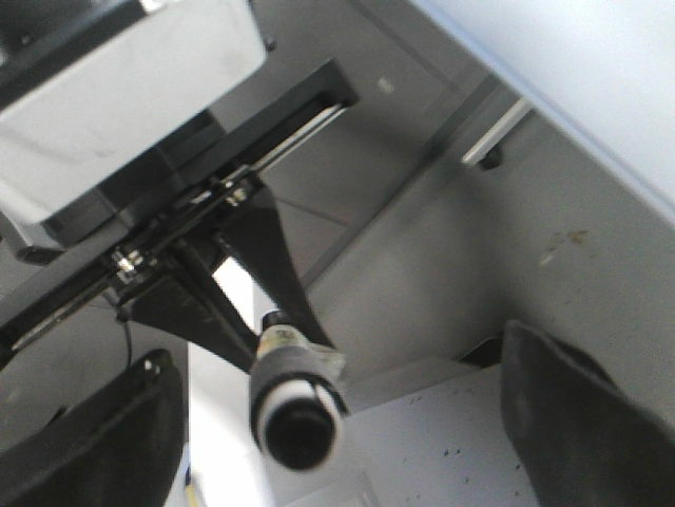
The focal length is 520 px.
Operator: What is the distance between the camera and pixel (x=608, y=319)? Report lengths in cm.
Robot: Somewhere near 91.2cm.
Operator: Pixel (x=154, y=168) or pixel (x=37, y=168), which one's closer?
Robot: Pixel (x=37, y=168).
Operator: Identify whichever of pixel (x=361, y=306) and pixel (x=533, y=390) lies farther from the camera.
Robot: Looks like pixel (x=361, y=306).
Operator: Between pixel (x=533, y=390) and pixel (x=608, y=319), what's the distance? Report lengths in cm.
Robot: Straight line: 93.2cm.
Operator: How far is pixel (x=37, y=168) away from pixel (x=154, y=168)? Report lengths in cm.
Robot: Around 5.8cm, point to point.
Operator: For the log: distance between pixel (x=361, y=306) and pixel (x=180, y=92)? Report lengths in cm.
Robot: I get 116.6cm.
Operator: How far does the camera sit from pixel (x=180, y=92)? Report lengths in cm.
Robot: Looks like 11.5cm.
